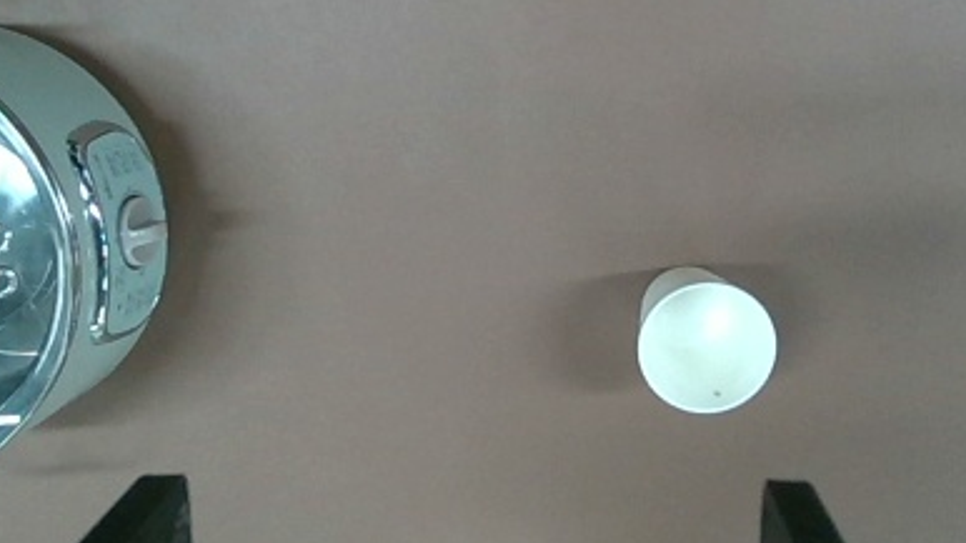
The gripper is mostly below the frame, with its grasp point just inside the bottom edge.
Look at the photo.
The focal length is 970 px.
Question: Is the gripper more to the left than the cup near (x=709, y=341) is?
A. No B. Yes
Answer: B

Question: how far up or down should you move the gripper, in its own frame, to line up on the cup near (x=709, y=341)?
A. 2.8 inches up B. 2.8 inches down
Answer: B

